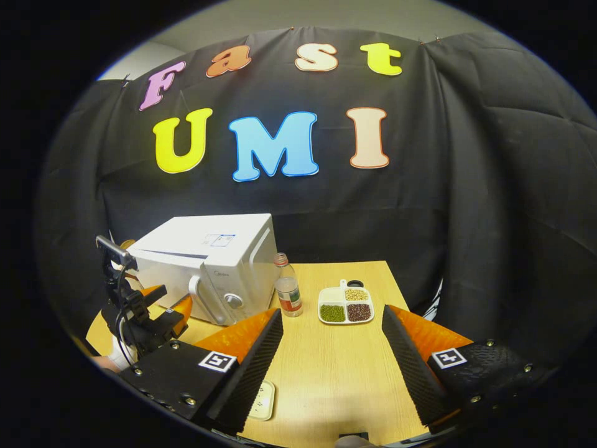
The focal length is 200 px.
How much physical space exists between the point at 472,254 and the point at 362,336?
48.6 centimetres

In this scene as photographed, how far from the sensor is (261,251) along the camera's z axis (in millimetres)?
532

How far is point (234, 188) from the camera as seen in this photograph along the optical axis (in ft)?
2.604

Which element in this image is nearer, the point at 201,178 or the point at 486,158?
the point at 486,158

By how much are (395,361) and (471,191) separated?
2.055 ft

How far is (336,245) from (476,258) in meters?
0.573

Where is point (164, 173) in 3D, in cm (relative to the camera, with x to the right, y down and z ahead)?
(-65.0, -27.0, 76.5)

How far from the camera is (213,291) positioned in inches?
16.27

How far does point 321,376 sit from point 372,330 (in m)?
0.200

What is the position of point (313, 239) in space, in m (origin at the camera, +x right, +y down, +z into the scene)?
(0.062, 0.074, 0.845)

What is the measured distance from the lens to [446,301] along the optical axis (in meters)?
0.575

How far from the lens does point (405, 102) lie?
0.614 meters

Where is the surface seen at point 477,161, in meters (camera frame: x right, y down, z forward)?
(0.568, -0.243, 0.419)

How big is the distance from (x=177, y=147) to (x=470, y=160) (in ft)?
3.840

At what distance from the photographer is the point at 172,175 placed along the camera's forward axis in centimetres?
77.0

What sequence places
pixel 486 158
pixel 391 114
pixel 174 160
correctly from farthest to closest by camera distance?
1. pixel 174 160
2. pixel 391 114
3. pixel 486 158

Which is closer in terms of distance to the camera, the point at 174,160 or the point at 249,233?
the point at 249,233

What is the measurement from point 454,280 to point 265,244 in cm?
69.3

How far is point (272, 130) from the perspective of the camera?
0.713 meters

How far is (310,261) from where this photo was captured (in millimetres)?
878

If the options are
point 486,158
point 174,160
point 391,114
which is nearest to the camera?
point 486,158

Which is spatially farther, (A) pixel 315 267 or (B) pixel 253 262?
(A) pixel 315 267

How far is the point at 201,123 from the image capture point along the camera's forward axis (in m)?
0.695
